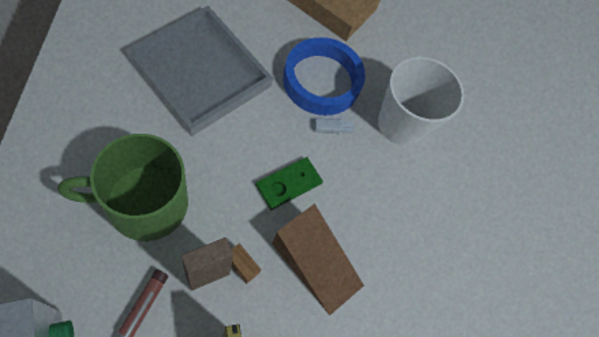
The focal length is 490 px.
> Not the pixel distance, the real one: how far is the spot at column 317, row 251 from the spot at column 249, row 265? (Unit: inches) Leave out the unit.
2.7
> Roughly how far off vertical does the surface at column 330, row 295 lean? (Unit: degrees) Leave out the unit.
64
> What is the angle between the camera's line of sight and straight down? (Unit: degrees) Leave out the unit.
26
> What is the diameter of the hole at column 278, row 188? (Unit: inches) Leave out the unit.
0.7
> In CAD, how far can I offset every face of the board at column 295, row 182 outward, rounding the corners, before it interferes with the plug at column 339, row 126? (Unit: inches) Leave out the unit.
1.5
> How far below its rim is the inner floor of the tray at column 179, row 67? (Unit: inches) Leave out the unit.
0.5
